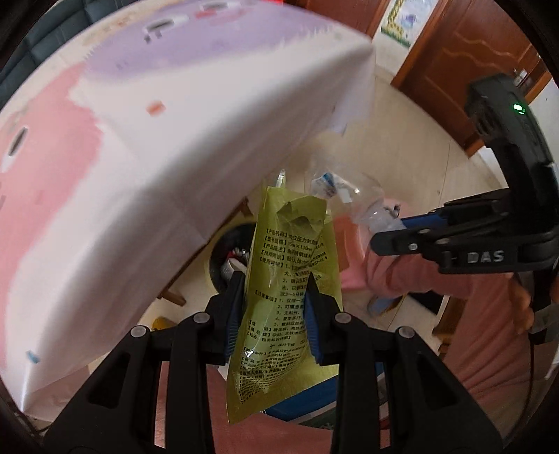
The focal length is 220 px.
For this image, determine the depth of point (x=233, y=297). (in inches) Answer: 3
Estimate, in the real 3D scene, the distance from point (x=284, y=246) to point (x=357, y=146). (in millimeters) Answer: 1103
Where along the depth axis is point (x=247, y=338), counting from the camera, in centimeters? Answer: 9
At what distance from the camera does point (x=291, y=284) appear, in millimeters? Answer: 91
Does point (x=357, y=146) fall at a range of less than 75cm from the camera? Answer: No.
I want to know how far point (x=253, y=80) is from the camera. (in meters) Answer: 0.14
